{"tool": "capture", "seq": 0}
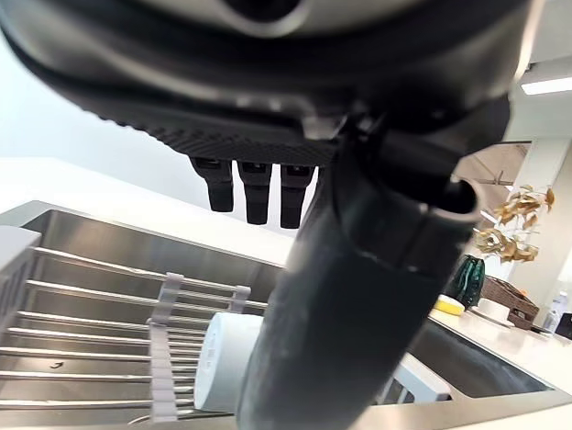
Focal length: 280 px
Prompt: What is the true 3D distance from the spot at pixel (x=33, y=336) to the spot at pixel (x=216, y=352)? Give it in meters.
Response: 0.192 metres.

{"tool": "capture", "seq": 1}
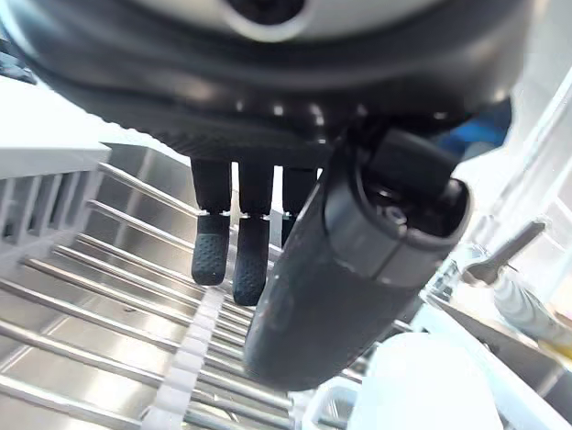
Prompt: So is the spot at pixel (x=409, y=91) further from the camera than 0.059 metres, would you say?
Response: No.

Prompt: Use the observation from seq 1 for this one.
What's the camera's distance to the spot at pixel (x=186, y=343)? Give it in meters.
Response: 0.181 metres.

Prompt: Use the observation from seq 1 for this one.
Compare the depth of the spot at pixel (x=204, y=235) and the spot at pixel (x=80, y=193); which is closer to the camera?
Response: The spot at pixel (x=204, y=235).

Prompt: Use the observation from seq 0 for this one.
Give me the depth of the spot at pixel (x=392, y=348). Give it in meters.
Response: 0.059 metres.

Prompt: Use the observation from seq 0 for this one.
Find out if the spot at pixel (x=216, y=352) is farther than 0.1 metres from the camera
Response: Yes.

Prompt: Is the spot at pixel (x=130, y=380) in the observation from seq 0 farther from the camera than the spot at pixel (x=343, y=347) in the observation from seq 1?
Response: Yes.

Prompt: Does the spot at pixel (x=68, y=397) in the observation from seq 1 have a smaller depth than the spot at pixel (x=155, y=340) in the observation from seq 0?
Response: Yes.

